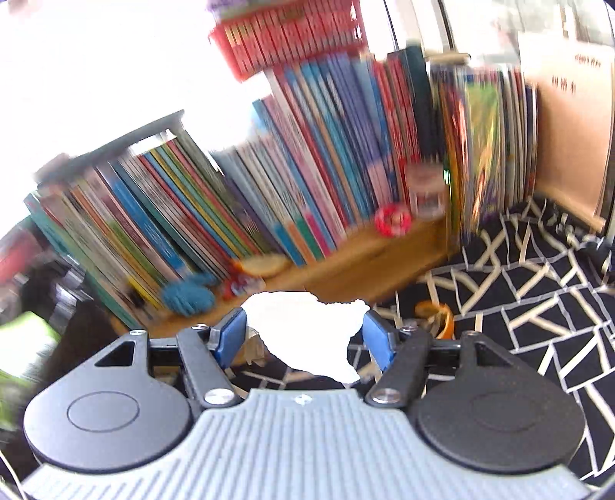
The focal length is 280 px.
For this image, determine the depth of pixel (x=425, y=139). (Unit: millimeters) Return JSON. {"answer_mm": 357}
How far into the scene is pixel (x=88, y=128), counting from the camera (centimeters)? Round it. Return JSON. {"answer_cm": 39}
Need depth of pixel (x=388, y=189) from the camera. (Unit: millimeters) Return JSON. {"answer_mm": 393}
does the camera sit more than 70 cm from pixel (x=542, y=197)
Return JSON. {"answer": false}
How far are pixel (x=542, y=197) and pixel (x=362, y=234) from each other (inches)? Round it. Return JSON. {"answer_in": 13}
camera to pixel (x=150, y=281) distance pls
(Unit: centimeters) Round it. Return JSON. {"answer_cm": 33}
